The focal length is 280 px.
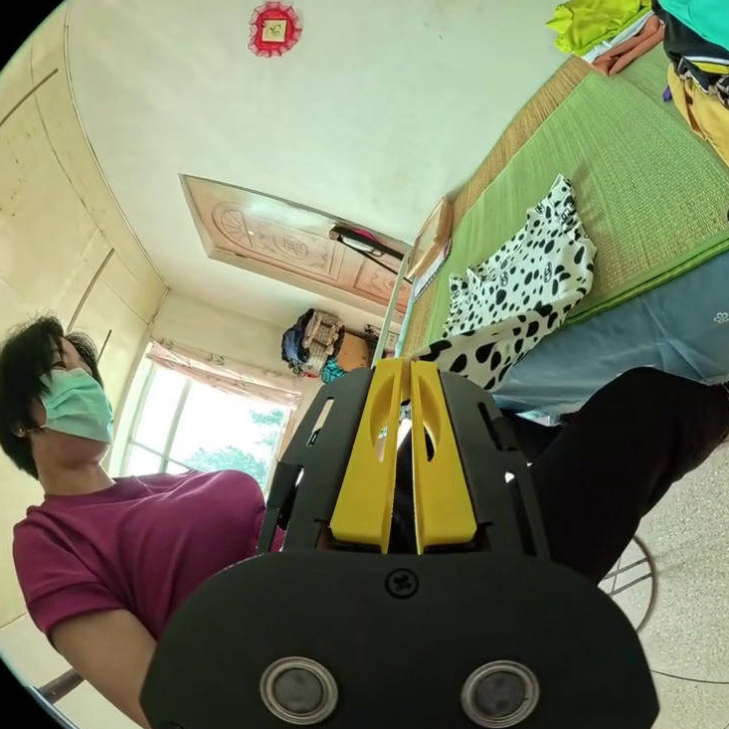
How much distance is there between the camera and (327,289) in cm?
257.4

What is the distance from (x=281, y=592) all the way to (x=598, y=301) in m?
0.47

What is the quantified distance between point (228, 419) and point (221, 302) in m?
1.49

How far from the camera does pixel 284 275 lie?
8.245ft

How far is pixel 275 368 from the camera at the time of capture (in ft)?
10.98

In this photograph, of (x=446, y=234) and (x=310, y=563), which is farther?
(x=446, y=234)

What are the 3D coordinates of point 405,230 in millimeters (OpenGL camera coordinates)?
(235, 821, -1572)

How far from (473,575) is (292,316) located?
10.939 feet

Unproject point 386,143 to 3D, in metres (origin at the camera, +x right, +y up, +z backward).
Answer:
(0.072, 1.018, -1.047)

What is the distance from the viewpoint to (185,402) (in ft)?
10.91

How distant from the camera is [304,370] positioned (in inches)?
119.14

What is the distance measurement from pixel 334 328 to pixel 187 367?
79.11 inches

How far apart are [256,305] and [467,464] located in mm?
3439

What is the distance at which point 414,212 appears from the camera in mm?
1409

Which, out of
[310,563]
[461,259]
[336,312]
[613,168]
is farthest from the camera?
[336,312]

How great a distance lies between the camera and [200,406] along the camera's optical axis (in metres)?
3.35

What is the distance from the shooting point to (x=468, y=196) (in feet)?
3.47

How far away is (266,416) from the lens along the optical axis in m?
3.42

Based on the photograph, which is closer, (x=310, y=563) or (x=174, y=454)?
(x=310, y=563)

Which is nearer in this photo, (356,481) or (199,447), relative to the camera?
(356,481)

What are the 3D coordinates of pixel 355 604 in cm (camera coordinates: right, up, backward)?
(-0.3, -4.4, -4.0)

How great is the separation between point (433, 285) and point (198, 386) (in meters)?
3.42

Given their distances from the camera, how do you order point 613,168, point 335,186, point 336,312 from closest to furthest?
1. point 613,168
2. point 335,186
3. point 336,312
